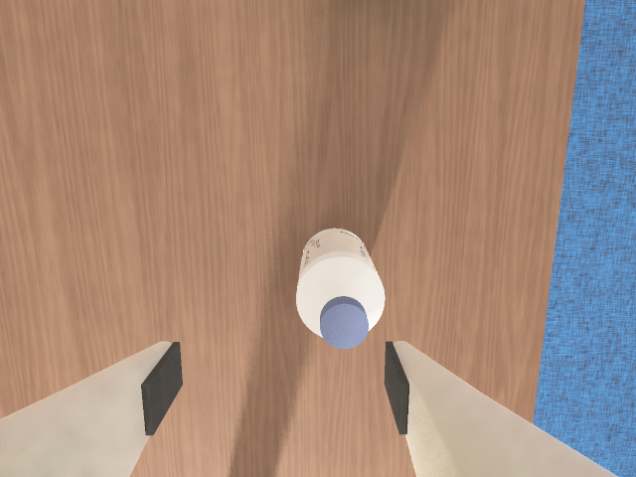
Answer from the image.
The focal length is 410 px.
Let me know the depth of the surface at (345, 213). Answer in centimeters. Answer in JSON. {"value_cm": 39.1}
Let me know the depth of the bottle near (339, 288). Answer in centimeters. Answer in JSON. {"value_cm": 27.1}
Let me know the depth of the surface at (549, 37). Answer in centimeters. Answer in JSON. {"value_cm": 35.7}
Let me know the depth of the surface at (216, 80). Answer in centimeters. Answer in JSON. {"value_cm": 36.6}
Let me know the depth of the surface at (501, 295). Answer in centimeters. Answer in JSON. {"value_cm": 40.9}
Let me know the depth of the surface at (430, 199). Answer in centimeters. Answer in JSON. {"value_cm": 38.8}
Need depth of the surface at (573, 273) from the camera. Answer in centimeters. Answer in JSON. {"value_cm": 132.2}
